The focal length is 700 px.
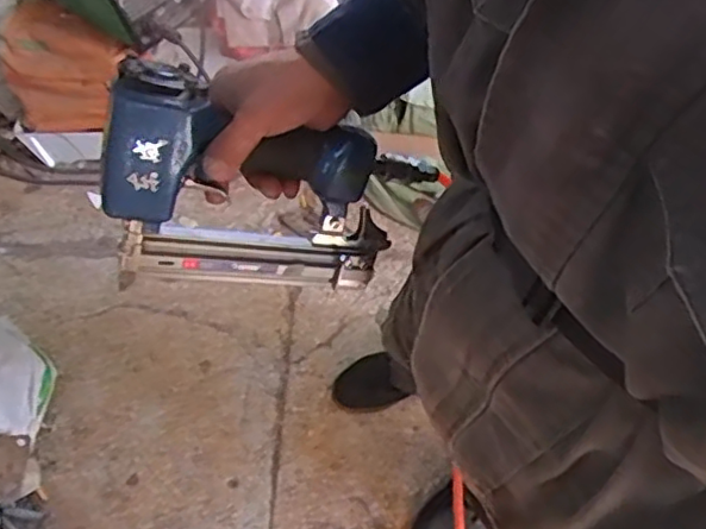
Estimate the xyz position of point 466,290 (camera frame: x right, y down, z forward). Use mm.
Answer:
(67, 15, 416)

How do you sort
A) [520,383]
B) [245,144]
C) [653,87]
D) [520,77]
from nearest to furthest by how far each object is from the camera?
[653,87] < [520,77] < [520,383] < [245,144]

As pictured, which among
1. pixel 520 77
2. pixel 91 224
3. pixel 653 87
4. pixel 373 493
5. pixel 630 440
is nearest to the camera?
pixel 653 87

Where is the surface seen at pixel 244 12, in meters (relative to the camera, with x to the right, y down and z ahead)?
(-0.244, -0.567, 1.532)

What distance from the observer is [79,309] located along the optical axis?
152.8 centimetres

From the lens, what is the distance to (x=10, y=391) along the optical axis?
1271 mm

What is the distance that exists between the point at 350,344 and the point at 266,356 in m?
0.175

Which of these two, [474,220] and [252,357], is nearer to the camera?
[474,220]

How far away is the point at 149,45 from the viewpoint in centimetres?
140.6

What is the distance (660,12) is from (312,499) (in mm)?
1274

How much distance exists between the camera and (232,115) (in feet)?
1.598

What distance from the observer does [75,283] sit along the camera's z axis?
154.3 cm

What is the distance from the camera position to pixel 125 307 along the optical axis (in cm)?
150.5

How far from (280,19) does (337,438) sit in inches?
34.46

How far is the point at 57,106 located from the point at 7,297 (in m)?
0.433

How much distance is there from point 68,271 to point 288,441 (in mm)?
618

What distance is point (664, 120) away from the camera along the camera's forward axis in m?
0.209

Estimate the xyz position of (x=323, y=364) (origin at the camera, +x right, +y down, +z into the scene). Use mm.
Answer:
(-60, 201, 1451)

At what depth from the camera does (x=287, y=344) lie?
4.820 ft

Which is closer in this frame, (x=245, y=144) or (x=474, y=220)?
(x=474, y=220)

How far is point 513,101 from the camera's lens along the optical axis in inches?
9.90

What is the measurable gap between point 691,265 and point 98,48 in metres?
1.423

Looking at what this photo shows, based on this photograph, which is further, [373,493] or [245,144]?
[373,493]
